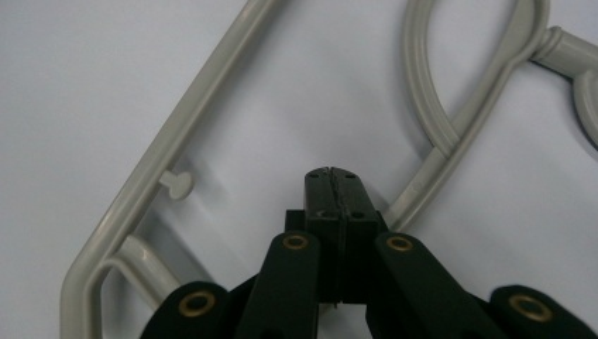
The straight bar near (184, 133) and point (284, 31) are 6.0 cm apart.
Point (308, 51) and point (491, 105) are 7.6 cm apart.
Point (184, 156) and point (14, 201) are 6.4 cm apart.
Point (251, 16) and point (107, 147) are 7.9 cm apart.
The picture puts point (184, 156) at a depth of 11.9 cm.
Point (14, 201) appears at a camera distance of 11.4 cm.
